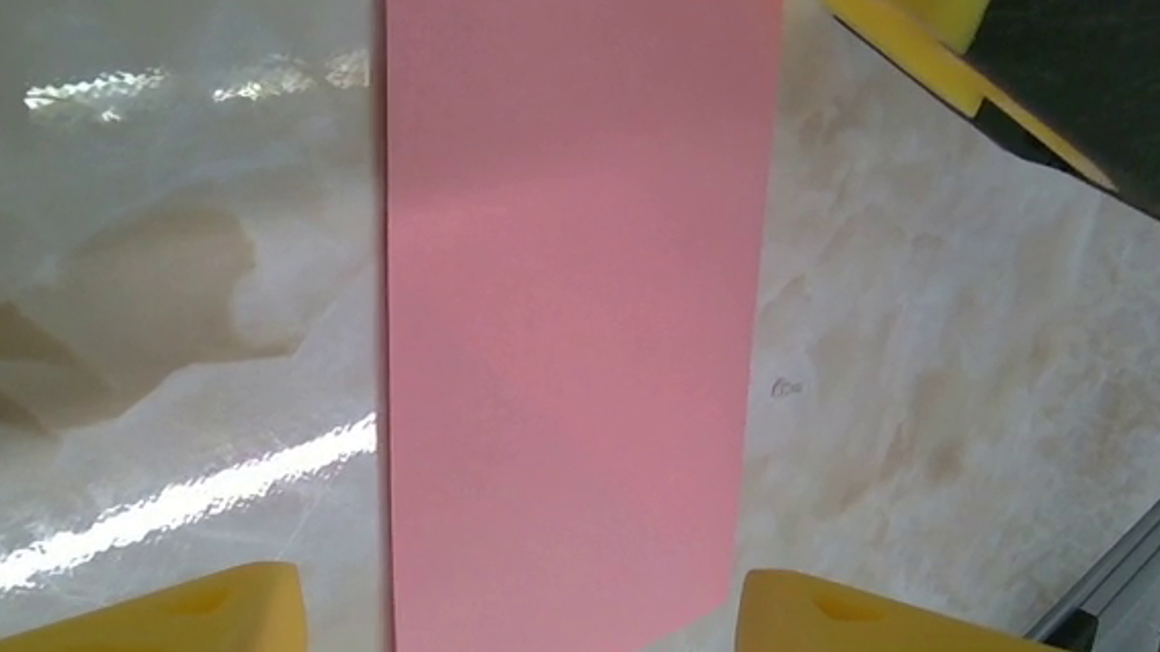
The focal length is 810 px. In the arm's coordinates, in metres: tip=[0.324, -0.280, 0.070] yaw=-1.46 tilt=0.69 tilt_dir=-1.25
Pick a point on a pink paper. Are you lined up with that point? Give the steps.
Pink paper: pixel (585, 5)
Where the gripper would land if lowered straight down: (315, 435)
Error right in the image ≈ 0.056 m
Error up in the image ≈ 0.068 m
Image right, in the arm's axes = (cos(yaw), sin(yaw)) = (cos(-1.46), sin(-1.46)) = (0.111, -0.994)
Image up, in the arm's axes = (-sin(yaw), cos(yaw)) = (0.994, 0.111)
Move = error right × image right + error up × image up = 0.056 × (0.111, -0.994) + 0.068 × (0.994, 0.111) = (0.074, -0.048) m
Goal = tip + move = (0.324, -0.280) + (0.074, -0.048) = (0.398, -0.328) m
Length of the move = √(0.074² + (-0.048)²) = 0.088 m
Lined up (within 0.02 m)? 0.088 ≥ 0.02, so no
